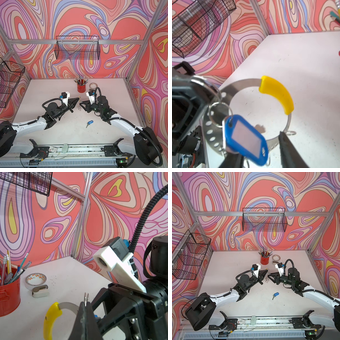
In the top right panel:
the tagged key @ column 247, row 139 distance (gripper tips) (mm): 29
